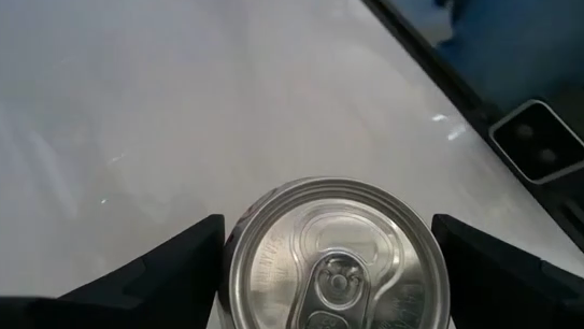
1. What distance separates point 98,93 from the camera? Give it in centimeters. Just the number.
24.0
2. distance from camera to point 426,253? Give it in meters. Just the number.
0.090
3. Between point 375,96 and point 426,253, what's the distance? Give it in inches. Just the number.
6.8
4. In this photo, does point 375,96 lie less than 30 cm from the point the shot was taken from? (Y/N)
Y.
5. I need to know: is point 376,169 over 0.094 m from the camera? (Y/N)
Y.
